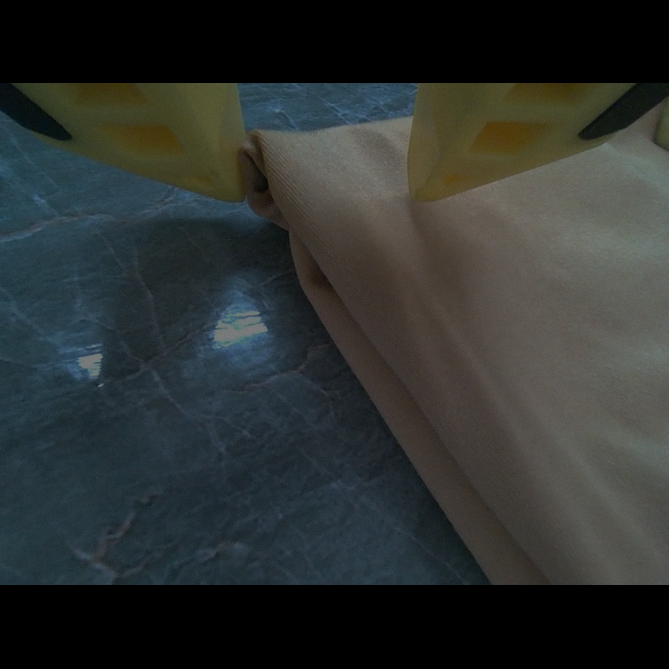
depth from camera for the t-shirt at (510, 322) 3.7 in.
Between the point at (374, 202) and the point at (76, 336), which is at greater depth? The point at (374, 202).
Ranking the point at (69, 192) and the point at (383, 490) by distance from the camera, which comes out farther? The point at (69, 192).
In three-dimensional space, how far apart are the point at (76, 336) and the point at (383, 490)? 2.4 in.
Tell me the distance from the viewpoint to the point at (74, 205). 3.6 in.
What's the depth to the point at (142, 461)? 2.5 in.
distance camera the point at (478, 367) 3.3 in.
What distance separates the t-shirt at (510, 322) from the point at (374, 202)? 1.7 in.
